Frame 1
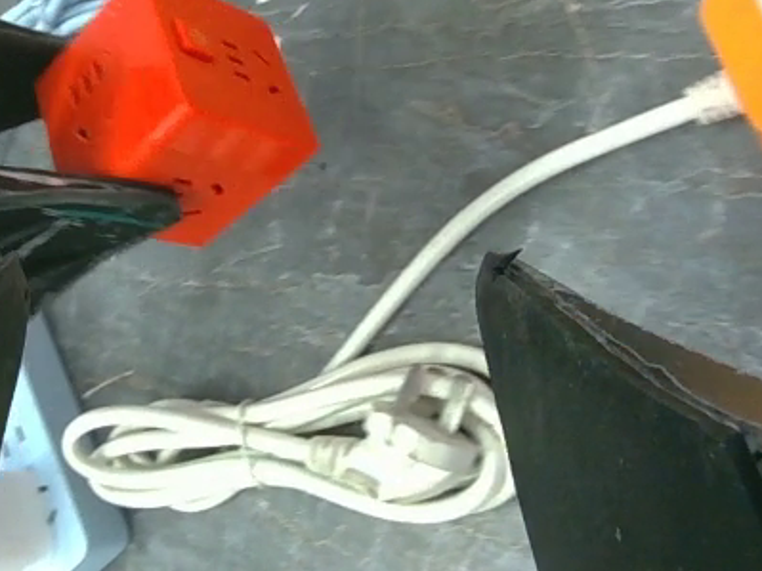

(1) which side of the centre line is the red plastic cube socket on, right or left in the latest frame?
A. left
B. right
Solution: A
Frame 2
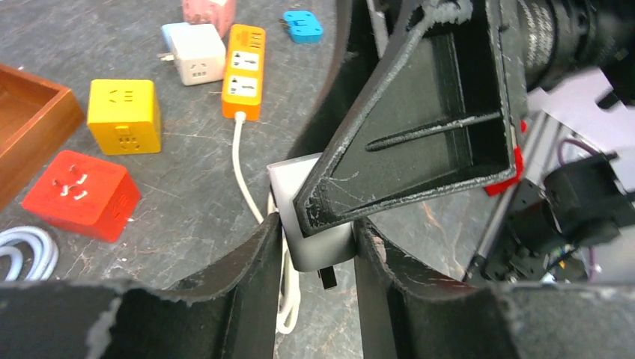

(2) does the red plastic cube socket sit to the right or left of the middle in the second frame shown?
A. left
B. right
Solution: A
